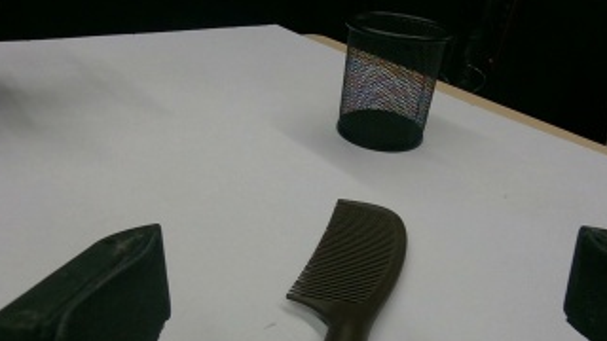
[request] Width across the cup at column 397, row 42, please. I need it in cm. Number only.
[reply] 7.6
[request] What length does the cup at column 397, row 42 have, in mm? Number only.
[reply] 121
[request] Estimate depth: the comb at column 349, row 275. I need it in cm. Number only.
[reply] 22.5
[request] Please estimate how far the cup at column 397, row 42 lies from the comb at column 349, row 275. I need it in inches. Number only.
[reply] 7.5
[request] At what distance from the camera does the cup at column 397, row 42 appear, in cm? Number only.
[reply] 31.2
